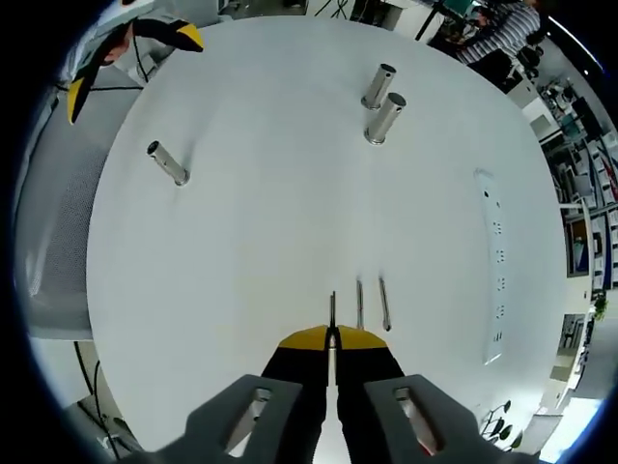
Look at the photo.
1. In this picture, how far from the camera is pixel 208,177 (cm)? Answer in JSON.
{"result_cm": 17.9}
2. Distance between the cotter pin located at 332,308 and pixel 208,177 please
(in cm) Answer in JSON.
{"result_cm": 17.6}
3. How distant is pixel 162,207 from pixel 227,208 (cm)? Answer in JSON.
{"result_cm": 7.9}
4. What's the z-distance of pixel 390,103 from the camera (cm)? Answer in JSON.
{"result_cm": 15.5}
5. Quick one: depth of the cotter pin located at 332,308 (cm)? Answer in JSON.
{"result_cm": 17.3}
